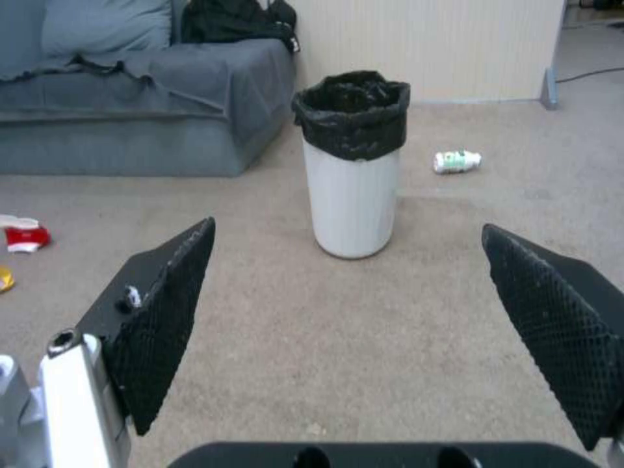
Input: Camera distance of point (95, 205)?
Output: About 103.7 centimeters
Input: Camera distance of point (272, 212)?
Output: About 91.3 centimeters
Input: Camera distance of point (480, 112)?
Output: About 141.5 centimeters
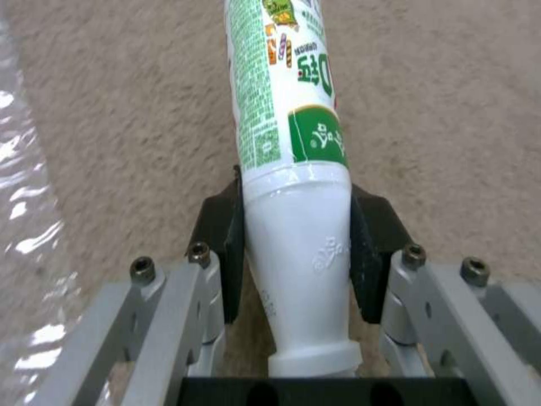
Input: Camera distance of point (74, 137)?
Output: About 14.2 centimeters
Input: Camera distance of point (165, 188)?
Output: About 14.2 centimeters
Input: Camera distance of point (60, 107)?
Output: About 14.6 centimeters
